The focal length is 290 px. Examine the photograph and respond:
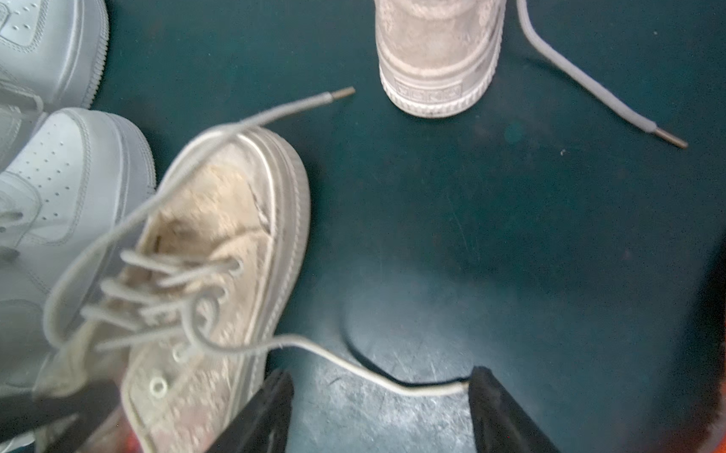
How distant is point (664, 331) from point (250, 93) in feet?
1.084

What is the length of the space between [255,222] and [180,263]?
0.164 feet

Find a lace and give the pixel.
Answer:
(356,367)

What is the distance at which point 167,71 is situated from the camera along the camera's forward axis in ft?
0.917

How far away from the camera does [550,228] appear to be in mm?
182

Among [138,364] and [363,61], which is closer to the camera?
[138,364]

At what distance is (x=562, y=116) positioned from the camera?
0.186 m

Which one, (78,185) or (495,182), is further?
(78,185)

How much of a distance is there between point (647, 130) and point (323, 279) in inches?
8.97

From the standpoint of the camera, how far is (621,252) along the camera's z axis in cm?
17.1

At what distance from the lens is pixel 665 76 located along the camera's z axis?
6.79 inches

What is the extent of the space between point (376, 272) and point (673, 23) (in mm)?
238

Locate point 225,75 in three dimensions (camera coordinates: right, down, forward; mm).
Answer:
(-124, -127, 261)

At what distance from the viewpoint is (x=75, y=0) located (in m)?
0.268

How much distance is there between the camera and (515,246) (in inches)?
7.34

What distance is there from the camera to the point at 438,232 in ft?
0.656

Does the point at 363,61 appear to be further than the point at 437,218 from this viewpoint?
Yes

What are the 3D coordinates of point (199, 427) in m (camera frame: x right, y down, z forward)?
(-0.092, 0.106, 0.163)
